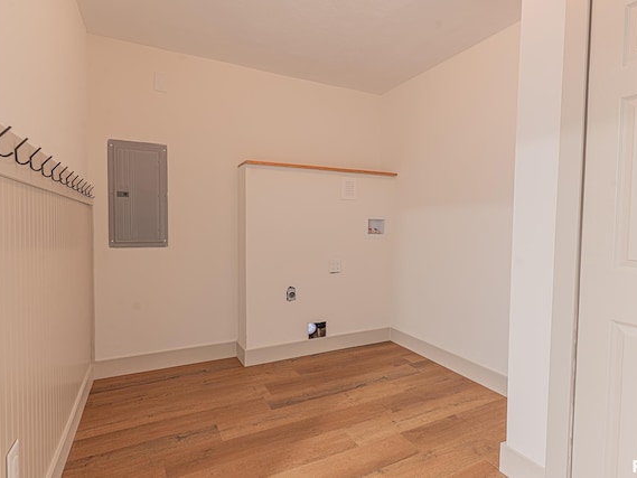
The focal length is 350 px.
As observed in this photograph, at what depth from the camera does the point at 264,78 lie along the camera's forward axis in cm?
332

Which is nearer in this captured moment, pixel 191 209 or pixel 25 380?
pixel 25 380

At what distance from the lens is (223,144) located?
10.4 feet

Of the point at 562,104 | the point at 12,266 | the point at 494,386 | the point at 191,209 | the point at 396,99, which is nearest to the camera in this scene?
the point at 12,266

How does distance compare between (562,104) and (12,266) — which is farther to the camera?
(562,104)

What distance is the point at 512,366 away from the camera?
1672 mm

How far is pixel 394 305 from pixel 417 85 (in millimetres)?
2191

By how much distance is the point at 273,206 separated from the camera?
10.0 ft

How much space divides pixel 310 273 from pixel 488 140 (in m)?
1.85

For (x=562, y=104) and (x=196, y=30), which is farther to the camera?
(x=196, y=30)

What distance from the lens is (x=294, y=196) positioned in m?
3.15

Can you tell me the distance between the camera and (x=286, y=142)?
3419 mm

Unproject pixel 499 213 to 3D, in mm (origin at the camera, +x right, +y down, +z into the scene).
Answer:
(1345, -190, 2547)

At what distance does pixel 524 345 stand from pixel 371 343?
2.06 metres

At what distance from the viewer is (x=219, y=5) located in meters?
2.29

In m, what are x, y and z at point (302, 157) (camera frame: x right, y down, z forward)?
(-0.15, -0.82, 3.50)

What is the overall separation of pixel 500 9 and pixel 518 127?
3.99 ft

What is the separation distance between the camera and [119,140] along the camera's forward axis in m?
2.82

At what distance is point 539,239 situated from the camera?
1543 mm

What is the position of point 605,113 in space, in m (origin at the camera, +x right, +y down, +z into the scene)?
(1.10, -0.48, 1.30)

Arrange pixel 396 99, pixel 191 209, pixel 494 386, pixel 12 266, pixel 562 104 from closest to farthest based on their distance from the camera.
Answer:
pixel 12 266, pixel 562 104, pixel 494 386, pixel 191 209, pixel 396 99

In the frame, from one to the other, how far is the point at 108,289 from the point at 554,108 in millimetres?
3153

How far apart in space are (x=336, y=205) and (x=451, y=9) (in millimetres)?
1741
